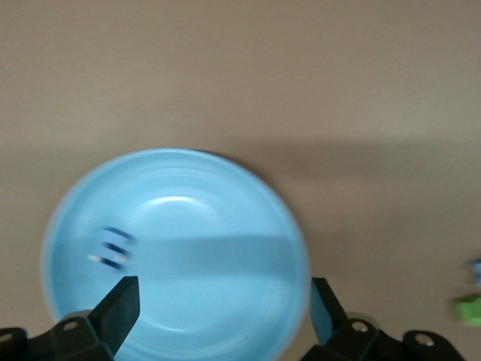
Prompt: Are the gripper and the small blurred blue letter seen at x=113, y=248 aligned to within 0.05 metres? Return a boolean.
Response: False

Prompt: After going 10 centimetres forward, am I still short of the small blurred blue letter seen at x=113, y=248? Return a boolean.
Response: False

